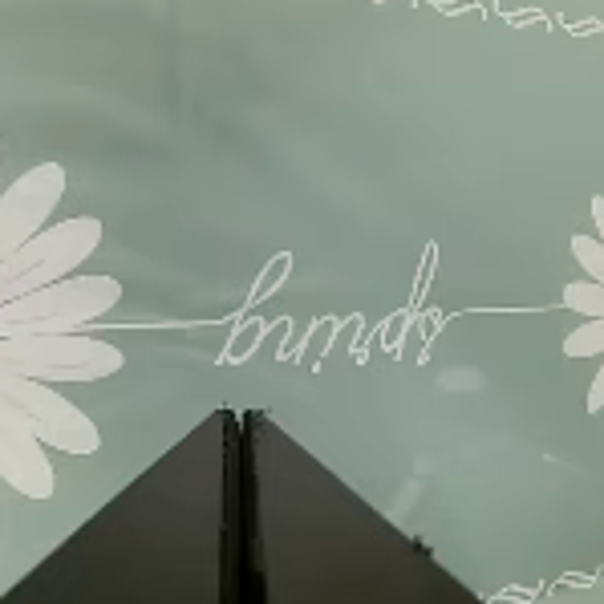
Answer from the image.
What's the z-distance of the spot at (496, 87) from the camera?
37.9 cm
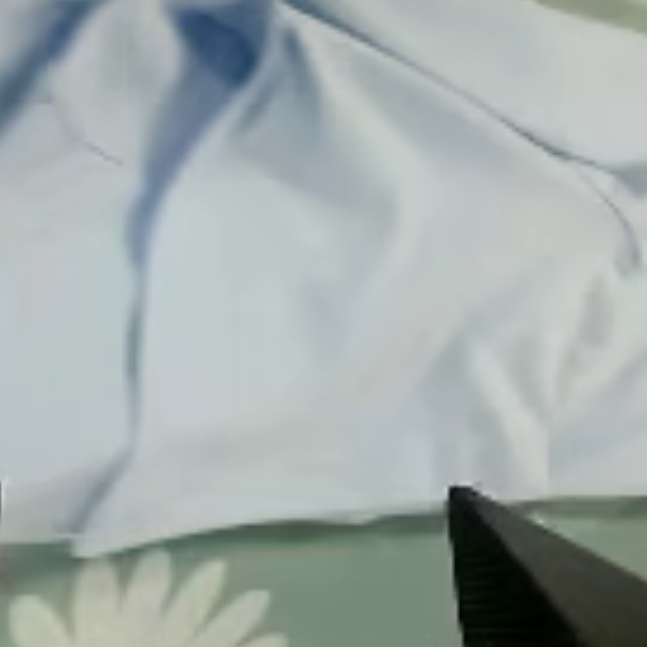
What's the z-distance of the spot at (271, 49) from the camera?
30.6 cm
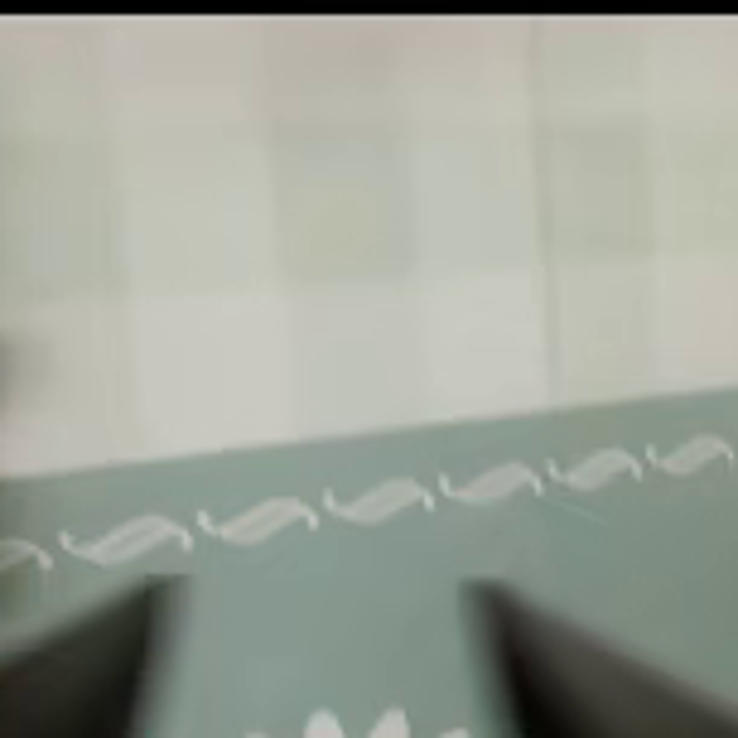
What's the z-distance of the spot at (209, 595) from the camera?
29.4 cm
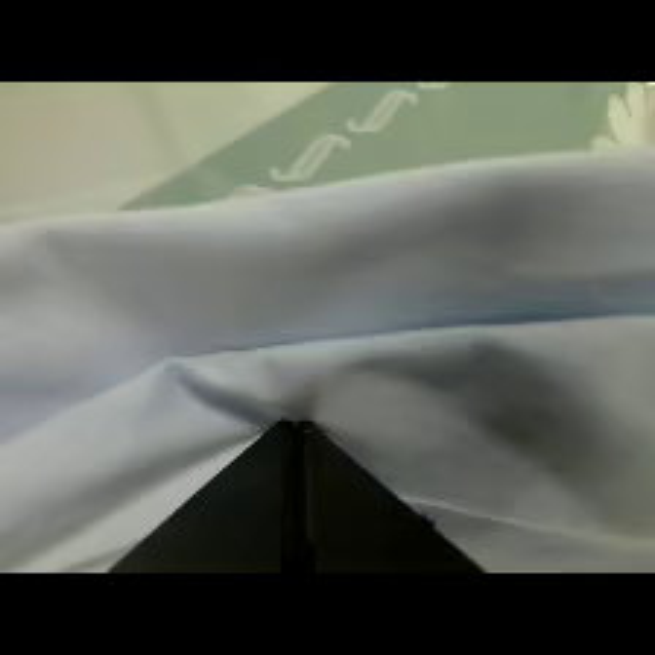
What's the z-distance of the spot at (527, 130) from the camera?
26.5 cm
